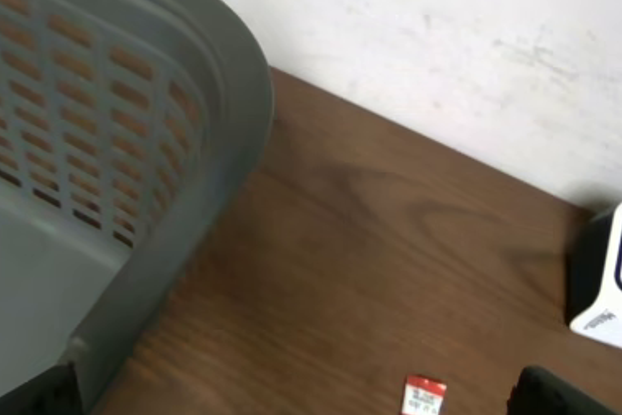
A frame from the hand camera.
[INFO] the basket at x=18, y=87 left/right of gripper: left
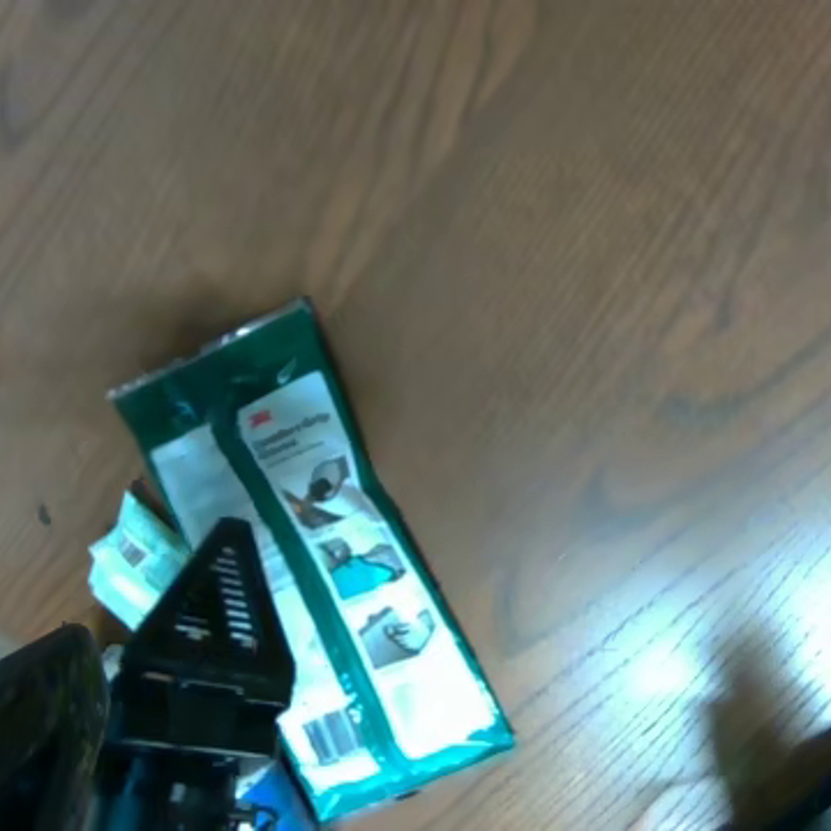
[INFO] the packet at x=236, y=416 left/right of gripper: left
